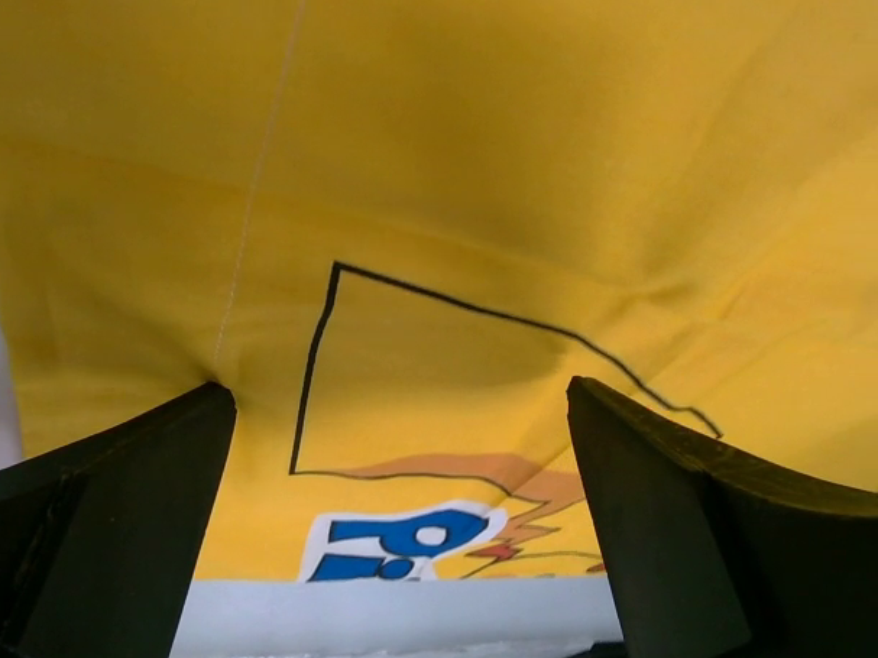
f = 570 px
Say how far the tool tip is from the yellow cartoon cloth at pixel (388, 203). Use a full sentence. The yellow cartoon cloth at pixel (388, 203) sits 0.057m from the gripper's fingertips.
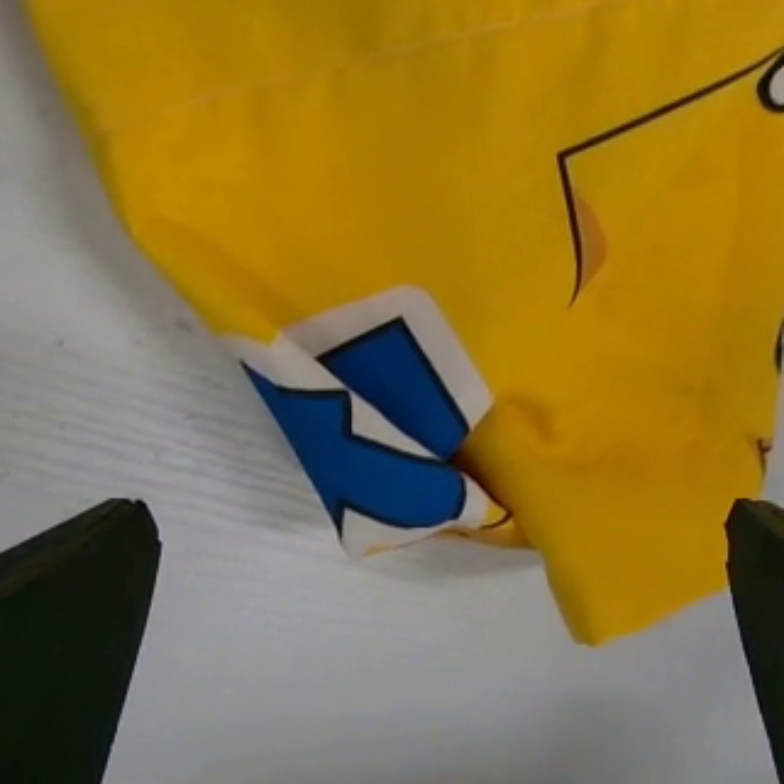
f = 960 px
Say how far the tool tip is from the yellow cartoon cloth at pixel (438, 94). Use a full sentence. The yellow cartoon cloth at pixel (438, 94) sits 0.103m from the gripper's fingertips.
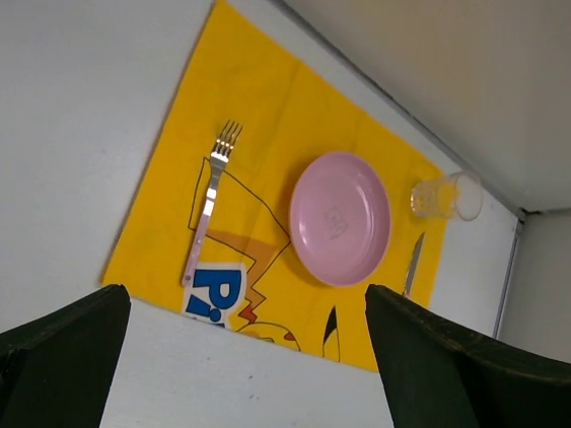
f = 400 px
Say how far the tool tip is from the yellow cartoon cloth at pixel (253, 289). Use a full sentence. The yellow cartoon cloth at pixel (253, 289) sits 0.386m from the gripper's fingertips.
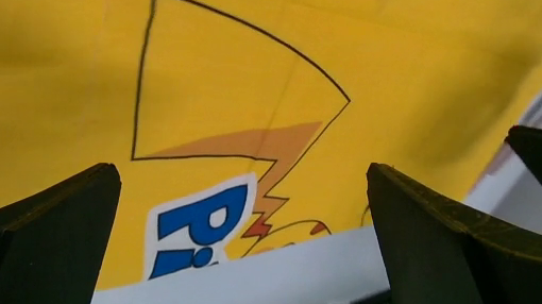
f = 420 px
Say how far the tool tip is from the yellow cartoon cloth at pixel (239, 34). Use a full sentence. The yellow cartoon cloth at pixel (239, 34) sits 0.089m from the gripper's fingertips.
